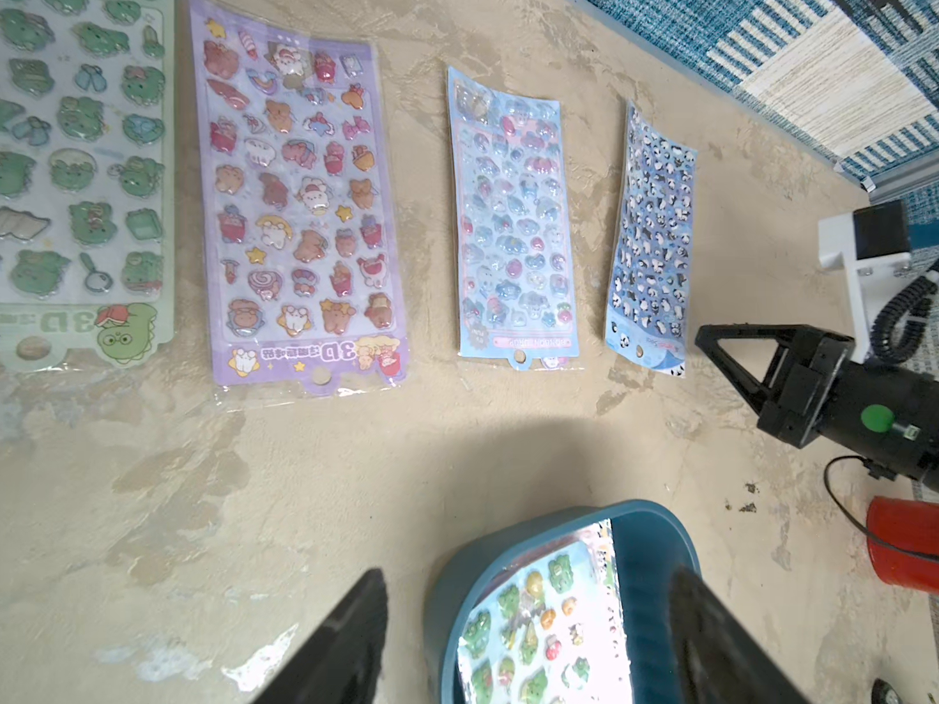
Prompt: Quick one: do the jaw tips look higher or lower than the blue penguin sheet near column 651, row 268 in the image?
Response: Lower

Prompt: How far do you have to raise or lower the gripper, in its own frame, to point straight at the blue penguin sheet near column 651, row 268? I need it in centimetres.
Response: 2.6 centimetres down

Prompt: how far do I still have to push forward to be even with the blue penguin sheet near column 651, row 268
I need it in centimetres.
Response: 29.1 centimetres

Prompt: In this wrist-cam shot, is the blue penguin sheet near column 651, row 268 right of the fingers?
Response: Yes

